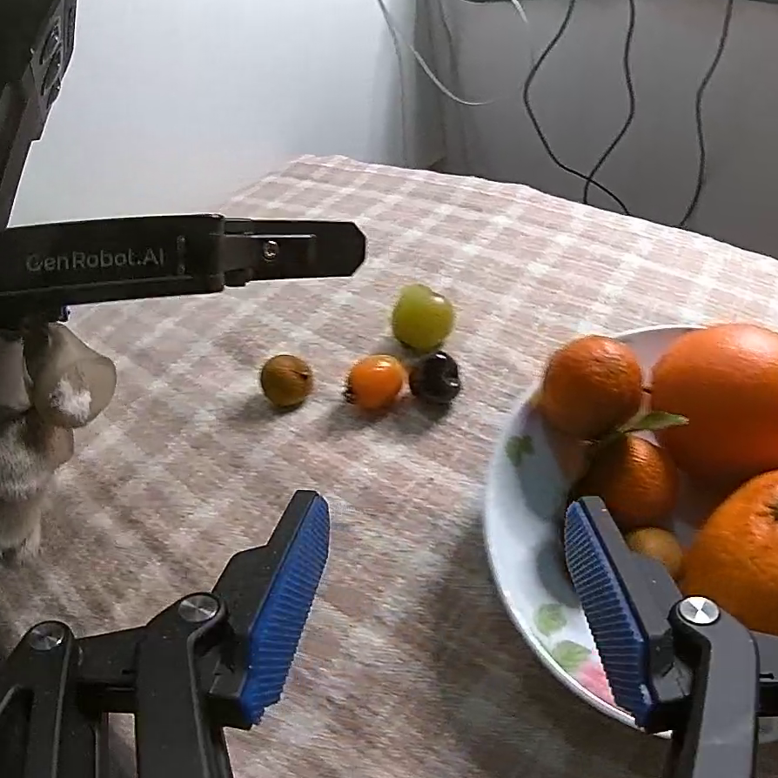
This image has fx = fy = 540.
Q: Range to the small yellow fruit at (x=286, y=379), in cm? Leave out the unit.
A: 25.6
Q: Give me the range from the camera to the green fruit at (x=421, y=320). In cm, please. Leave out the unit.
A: 27.1
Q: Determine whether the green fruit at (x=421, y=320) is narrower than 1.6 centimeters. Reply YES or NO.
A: NO
